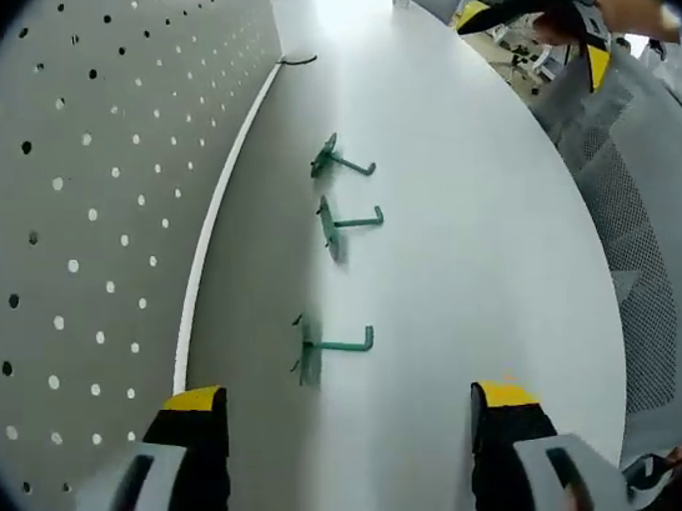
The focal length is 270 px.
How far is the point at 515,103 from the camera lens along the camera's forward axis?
257 mm

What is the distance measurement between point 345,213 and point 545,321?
166mm

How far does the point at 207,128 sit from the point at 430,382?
24.3 centimetres

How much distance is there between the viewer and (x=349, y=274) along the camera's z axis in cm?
16.8

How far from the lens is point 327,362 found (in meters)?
0.144

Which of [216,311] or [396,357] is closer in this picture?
[396,357]

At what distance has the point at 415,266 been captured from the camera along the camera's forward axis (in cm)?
16.6

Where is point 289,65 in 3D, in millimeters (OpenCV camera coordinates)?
(-82, -297, 329)

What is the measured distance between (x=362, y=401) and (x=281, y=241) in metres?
0.118

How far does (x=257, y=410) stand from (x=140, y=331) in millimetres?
83

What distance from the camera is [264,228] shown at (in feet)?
0.622

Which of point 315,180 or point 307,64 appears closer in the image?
point 315,180

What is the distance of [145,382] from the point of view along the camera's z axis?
0.106 metres

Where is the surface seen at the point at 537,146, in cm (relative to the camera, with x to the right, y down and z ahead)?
(21.7, -12.4, 21.5)

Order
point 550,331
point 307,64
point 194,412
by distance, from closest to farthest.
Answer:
point 194,412, point 550,331, point 307,64

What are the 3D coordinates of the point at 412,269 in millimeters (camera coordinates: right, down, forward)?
(46, 9, 166)

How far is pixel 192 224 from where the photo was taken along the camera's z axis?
0.560ft

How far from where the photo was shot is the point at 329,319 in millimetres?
156

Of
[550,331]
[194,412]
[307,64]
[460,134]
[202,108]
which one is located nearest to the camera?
[194,412]

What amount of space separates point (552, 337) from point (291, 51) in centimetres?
53.0

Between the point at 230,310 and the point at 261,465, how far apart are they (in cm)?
10.4

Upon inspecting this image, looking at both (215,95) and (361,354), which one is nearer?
(361,354)

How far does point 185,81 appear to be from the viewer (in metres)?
0.136
